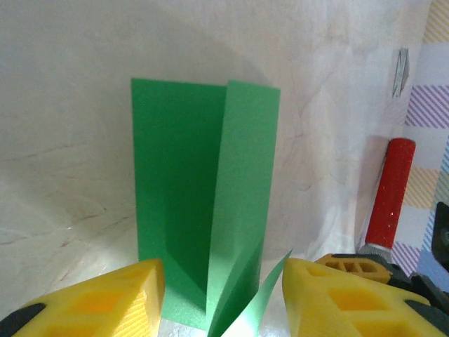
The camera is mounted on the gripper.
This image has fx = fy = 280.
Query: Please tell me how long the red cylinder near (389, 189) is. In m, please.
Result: 0.181 m
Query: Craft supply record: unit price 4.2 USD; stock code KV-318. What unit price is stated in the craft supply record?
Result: 4.2 USD
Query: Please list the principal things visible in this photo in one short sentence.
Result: The photo shows a folded green sheet, a red elongated object, a patterned multicoloured area and yellow gripper fingers on a pale surface.
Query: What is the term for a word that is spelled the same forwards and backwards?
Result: Such a word is called a palindrome.
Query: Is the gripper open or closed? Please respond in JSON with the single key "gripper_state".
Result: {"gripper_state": "open"}
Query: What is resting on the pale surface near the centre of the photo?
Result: A folded green sheet
